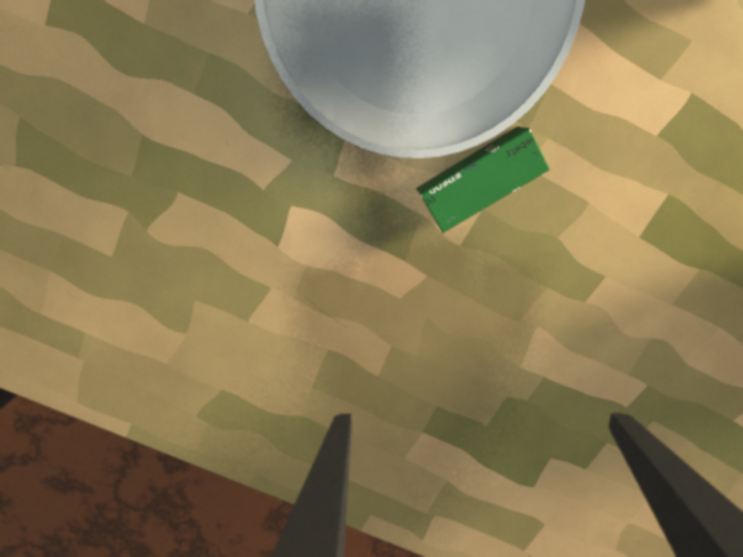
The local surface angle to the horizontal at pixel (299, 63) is 35°.
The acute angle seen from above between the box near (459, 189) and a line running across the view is 32°.
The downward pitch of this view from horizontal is 71°.
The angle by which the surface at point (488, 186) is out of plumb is 90°.
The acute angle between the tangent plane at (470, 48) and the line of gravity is 90°.
